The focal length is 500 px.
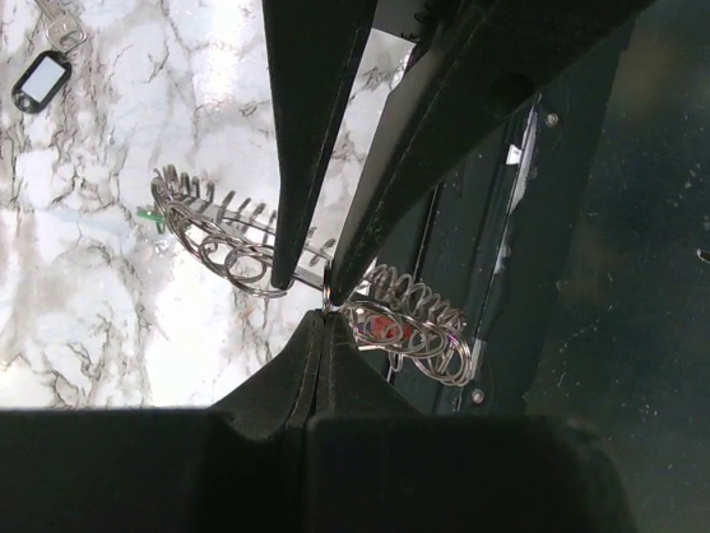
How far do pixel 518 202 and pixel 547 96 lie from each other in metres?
0.09

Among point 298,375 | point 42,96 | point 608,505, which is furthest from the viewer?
point 42,96

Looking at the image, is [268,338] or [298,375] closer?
[298,375]

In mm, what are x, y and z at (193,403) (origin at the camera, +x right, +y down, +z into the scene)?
(-130, 109, 398)

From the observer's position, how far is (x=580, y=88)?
1.341 ft

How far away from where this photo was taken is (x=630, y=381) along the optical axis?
1.506ft

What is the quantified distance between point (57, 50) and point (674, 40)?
19.15 inches

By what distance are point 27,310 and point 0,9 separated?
0.698 ft

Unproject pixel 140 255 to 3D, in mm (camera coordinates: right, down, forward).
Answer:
(-162, -8, 374)

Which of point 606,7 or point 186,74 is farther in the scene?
point 186,74

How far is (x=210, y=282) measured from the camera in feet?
1.27

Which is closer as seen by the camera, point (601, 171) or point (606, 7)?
point (606, 7)

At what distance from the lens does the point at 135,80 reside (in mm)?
356

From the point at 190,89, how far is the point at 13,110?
0.12 meters

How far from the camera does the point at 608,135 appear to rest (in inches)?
16.52

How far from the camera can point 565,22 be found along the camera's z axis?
75mm

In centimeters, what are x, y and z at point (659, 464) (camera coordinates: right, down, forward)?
(29.0, 18.9, 47.8)

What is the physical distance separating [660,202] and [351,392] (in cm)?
44.9

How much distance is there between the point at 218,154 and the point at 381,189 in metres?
0.29

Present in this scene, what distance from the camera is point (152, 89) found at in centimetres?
35.8

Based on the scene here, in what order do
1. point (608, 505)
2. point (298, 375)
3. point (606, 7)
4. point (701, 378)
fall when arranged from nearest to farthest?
point (608, 505), point (606, 7), point (298, 375), point (701, 378)

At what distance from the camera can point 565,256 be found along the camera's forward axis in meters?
0.43

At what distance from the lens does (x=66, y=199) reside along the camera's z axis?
1.180 feet
